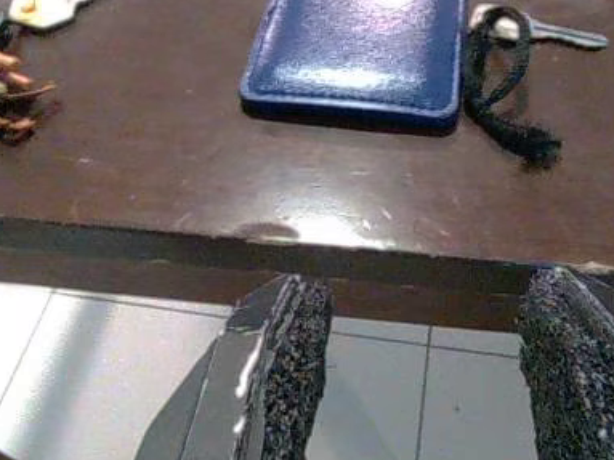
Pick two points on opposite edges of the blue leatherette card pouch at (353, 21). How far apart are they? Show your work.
Actual size ≈ 6.8 cm
Edge pixels: (265, 13), (461, 31)
Size in pixels = √((461 - 265)² + (31 - 13)²) = 197 px
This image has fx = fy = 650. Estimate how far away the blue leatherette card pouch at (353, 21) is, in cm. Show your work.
Distance from the camera = focal length × actual size / size in pixels = 650 × 6.8 / 197 = 22.4 cm
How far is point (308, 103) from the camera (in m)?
0.20
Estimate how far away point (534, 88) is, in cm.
21.9
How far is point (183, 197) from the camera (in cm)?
19.1
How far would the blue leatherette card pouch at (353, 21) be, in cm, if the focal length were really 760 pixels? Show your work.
Distance from the camera = focal length × actual size / size in pixels = 760 × 6.8 / 197 = 26.2 cm
